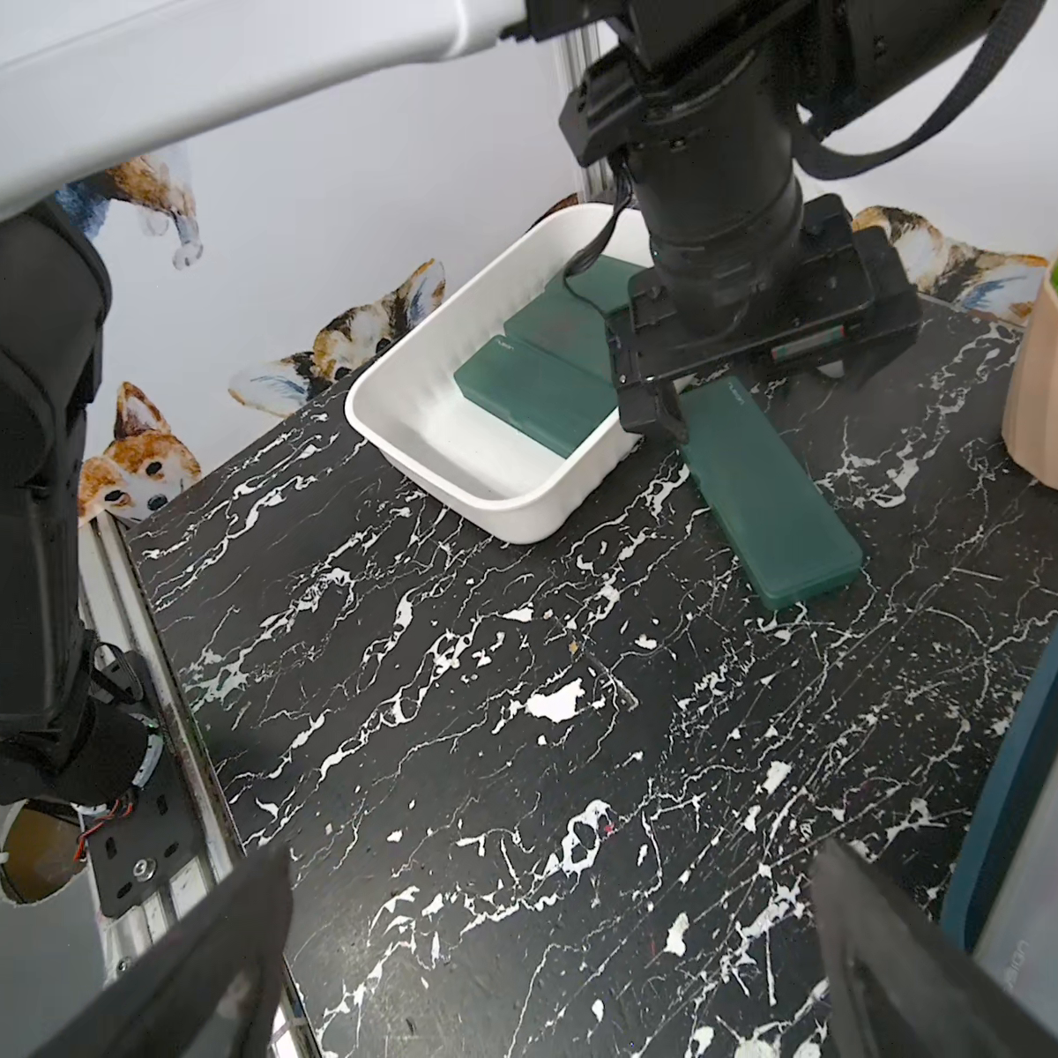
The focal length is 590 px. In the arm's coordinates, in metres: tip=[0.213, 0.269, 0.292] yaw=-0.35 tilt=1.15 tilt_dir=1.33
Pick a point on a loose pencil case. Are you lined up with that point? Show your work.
Loose pencil case: pixel (775, 496)
Going straight down, the gripper lands at: (676, 992)
Offset right in the image ≈ 0.106 m
Offset up in the image ≈ 0.274 m
Image right, in the arm's axes = (cos(yaw), sin(yaw)) = (cos(-0.35), sin(-0.35)) = (0.939, -0.343)
Image up, in the arm's axes = (-sin(yaw), cos(yaw)) = (0.343, 0.939)
Move = offset right × image right + offset up × image up = 0.106 × (0.939, -0.343) + 0.274 × (0.343, 0.939) = (0.194, 0.221) m
New position = tip + move = (0.213, 0.269) + (0.194, 0.221) = (0.407, 0.490) m
Length of the move = √(0.194² + 0.221²) = 0.294 m
Lined up (within 0.02 m)? 0.294 ≥ 0.02, so no
